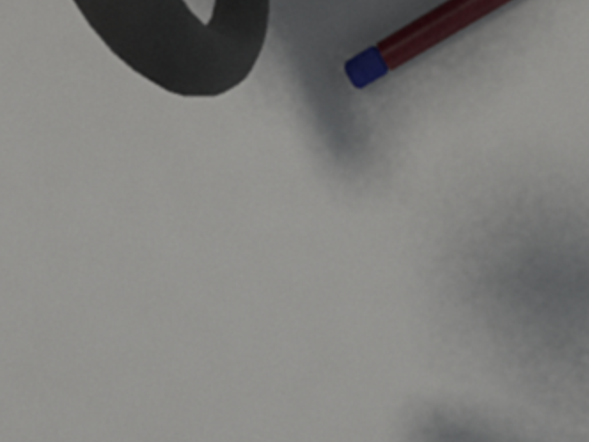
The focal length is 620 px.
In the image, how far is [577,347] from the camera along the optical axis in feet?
0.527

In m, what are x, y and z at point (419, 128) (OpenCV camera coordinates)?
(0.031, -0.023, 0.151)

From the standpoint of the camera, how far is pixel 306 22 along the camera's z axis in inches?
5.83

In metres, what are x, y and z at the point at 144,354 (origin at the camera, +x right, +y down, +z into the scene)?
(-0.043, 0.039, 0.182)

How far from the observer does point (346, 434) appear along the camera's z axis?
180mm

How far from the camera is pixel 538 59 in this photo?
14.2cm

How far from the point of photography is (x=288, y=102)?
15.4cm

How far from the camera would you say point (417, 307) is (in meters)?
0.165

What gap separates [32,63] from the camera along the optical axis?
16.2cm

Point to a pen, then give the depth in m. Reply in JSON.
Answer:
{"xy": [471, 6], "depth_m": 0.134}

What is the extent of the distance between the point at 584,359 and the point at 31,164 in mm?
157

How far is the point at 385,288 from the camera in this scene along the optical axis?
16.4cm
